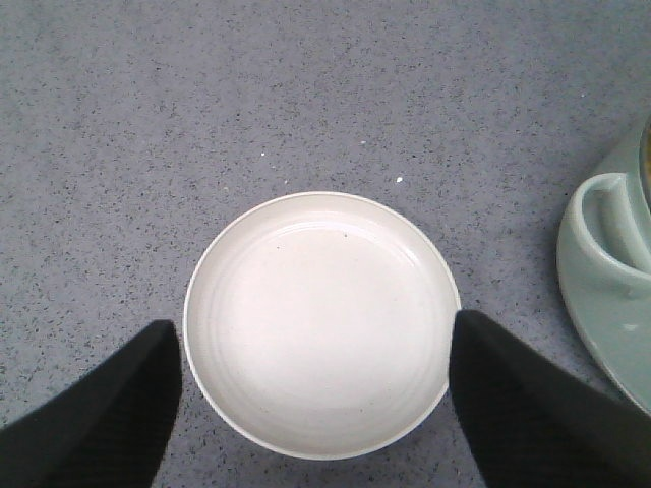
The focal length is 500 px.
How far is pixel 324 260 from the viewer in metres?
0.394

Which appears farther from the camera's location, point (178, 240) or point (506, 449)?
point (178, 240)

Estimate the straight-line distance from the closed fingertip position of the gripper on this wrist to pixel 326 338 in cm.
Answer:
24.9

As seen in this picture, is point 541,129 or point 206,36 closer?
point 541,129

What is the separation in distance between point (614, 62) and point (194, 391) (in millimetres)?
510

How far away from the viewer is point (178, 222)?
0.423 metres

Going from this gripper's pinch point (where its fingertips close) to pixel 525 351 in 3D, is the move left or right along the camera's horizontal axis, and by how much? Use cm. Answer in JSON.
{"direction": "right", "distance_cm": 4.1}

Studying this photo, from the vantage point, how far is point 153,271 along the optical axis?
40.1cm

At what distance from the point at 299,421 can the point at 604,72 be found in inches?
17.79

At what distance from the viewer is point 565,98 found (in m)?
0.495

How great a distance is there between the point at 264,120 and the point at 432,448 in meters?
0.313

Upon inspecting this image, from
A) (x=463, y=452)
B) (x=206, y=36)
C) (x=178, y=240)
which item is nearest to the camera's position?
(x=463, y=452)

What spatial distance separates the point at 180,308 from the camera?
15.12 inches

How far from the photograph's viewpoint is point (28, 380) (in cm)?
36.0

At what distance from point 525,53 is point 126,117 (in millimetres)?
409

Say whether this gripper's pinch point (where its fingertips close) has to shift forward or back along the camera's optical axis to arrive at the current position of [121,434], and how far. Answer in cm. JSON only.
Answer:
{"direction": "back", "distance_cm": 3.5}

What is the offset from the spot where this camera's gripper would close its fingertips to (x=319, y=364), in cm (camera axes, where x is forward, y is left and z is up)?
(23.3, -0.6, -6.9)

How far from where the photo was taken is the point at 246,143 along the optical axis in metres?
0.466

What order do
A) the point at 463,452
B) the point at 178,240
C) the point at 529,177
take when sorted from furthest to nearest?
the point at 529,177 → the point at 178,240 → the point at 463,452

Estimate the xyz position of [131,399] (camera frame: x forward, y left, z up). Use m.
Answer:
(0.090, 0.032, -0.031)

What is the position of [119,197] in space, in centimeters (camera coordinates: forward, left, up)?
(43.8, 16.5, 2.1)

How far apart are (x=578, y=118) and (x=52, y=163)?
487 mm

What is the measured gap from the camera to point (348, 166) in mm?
452

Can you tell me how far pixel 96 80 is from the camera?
0.510 m

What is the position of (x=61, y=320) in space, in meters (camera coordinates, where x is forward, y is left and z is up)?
(0.382, 0.187, -0.074)

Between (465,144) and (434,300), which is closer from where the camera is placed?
(434,300)

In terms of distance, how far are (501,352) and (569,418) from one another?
2.2 cm
